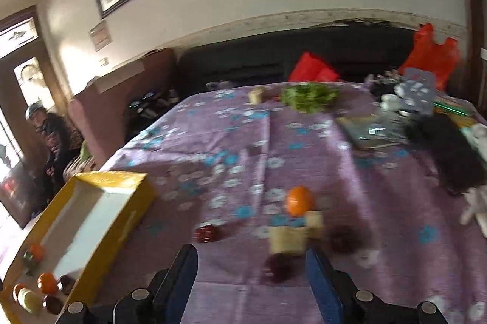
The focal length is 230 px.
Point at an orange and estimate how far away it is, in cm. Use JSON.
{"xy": [299, 202], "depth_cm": 25.0}
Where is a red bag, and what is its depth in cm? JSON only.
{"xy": [311, 69], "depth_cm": 93.7}
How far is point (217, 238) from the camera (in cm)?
26.8
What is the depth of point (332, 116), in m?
0.41
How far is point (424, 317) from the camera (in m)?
0.06
